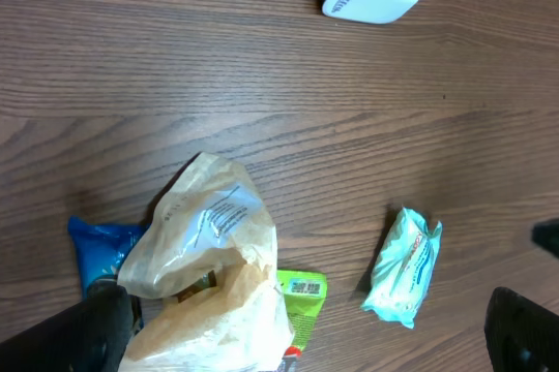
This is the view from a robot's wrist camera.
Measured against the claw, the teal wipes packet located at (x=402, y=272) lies right.
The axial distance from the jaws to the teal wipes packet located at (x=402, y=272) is 0.21 metres.
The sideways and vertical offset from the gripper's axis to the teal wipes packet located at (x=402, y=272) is 0.10 metres right and 0.16 metres down.
